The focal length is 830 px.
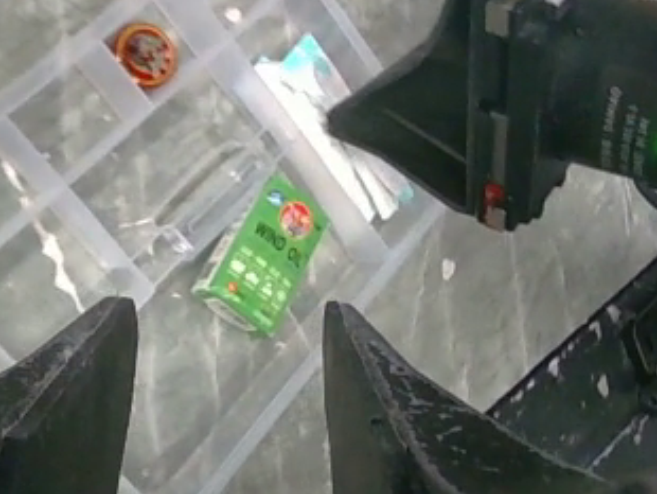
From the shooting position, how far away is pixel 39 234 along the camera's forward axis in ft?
0.967

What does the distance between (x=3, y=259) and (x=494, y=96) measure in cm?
17.7

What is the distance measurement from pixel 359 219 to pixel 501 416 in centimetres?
12.9

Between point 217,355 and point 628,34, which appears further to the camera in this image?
point 217,355

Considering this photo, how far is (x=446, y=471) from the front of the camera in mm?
77

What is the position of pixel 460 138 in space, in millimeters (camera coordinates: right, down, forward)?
(47, -39, 302)

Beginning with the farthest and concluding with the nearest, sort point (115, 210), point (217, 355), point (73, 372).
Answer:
point (217, 355) → point (115, 210) → point (73, 372)

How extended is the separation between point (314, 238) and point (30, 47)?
0.134 metres

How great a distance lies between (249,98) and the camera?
1.153 ft

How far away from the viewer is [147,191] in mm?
321

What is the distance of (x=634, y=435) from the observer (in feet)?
1.581

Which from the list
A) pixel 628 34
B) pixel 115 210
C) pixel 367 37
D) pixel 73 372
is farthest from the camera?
pixel 367 37

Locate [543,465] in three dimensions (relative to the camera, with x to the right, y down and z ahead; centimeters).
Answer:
(2.0, 2.0, 8.0)

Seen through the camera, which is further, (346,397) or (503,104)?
(503,104)

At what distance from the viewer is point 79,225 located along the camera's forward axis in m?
0.304

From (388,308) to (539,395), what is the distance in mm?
108

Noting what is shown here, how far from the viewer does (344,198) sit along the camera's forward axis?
1.235 feet

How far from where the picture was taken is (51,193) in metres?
0.298

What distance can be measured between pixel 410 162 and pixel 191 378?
121 millimetres

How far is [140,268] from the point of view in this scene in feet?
1.041

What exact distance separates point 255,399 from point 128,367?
210mm

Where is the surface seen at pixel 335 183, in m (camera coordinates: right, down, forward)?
(0.003, -0.029, 0.373)

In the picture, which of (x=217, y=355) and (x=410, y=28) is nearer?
(x=217, y=355)
